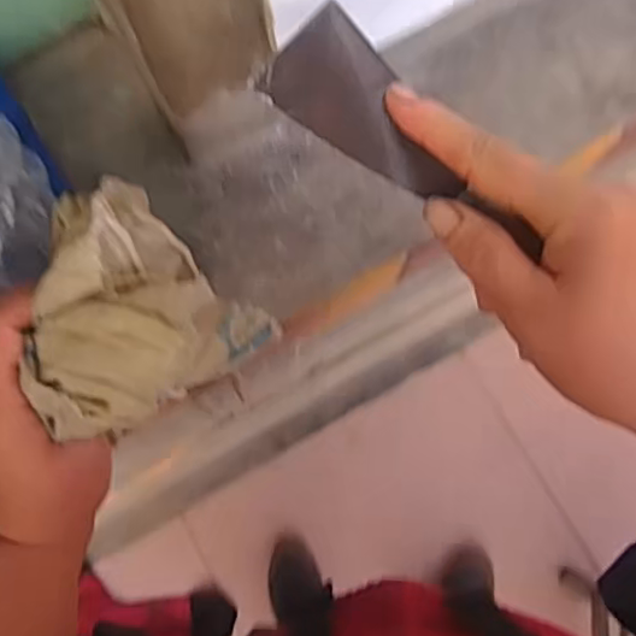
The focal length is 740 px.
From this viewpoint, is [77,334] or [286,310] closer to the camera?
[77,334]

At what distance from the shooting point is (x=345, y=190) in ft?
1.421

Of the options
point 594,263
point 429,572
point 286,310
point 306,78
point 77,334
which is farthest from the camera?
point 429,572

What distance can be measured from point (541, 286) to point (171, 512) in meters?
1.321

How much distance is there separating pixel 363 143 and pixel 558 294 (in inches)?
3.74

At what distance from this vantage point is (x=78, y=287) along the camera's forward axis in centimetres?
32.6

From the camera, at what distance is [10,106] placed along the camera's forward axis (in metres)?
0.431

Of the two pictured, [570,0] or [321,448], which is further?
[321,448]

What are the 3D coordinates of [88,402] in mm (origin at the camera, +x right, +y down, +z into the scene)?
(-100, 37, 319)

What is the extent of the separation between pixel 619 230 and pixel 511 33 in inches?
10.52

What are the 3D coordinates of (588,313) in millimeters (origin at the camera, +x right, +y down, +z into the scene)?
(89, -1, 245)

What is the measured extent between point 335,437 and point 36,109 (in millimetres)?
1117

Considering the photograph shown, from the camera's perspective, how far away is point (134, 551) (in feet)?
4.742

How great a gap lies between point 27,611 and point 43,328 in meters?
0.141

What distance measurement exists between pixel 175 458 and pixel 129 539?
7.21 inches

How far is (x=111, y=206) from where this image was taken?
0.326 m

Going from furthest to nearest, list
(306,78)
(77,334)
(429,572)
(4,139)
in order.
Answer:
(429,572) > (4,139) > (77,334) > (306,78)

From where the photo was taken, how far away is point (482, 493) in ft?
4.677

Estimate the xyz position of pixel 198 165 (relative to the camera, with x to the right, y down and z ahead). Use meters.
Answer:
(-0.071, -0.090, 0.431)

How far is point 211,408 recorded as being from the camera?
1.028 m

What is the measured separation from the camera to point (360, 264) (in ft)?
1.404

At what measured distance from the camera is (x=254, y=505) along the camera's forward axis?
57.80 inches
